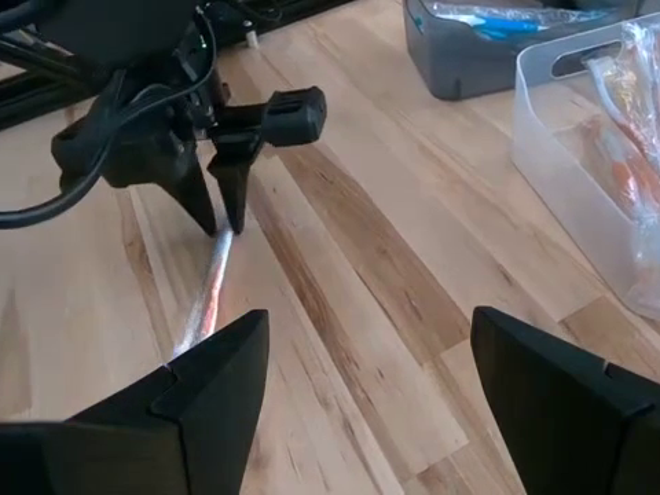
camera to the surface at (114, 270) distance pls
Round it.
Somewhere near 34 centimeters.
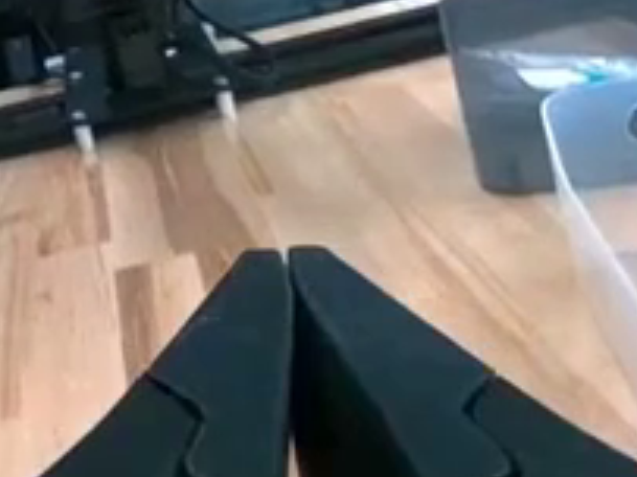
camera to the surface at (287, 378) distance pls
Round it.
Somewhere near 8 centimeters.
